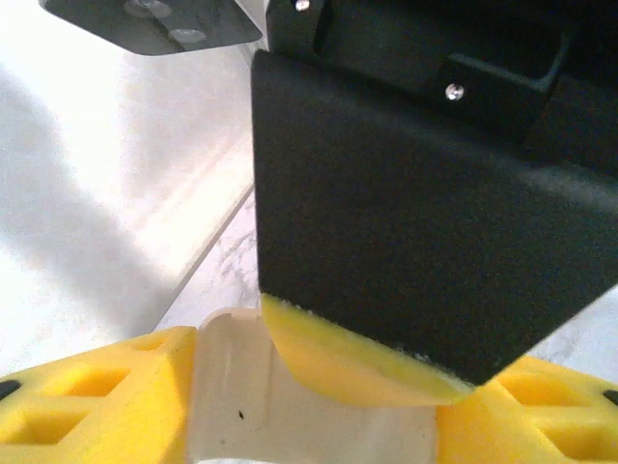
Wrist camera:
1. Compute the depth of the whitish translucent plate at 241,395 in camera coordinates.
Its depth is about 8.6 cm.
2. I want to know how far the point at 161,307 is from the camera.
Somewhere near 61.4 cm.
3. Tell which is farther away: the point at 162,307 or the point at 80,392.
The point at 162,307 is further.
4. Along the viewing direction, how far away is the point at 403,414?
Around 7.9 cm.
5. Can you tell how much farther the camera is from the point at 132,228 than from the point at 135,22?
It's 47.7 cm deeper.
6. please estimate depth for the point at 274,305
6.3 cm.
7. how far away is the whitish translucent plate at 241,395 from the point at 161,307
Around 58.0 cm, point to point.
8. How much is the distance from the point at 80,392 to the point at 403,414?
About 6.4 cm, straight-line.
